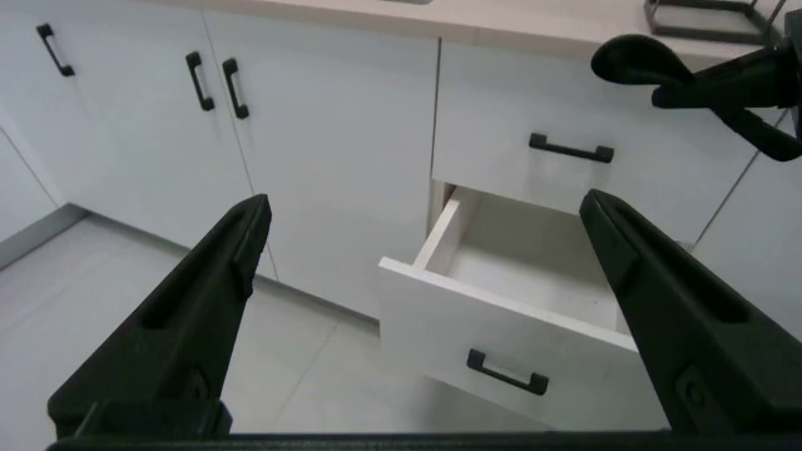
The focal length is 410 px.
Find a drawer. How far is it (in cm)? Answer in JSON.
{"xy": [514, 94], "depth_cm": 50.7}
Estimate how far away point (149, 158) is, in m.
0.897
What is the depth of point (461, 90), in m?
0.531
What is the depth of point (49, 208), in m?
1.183
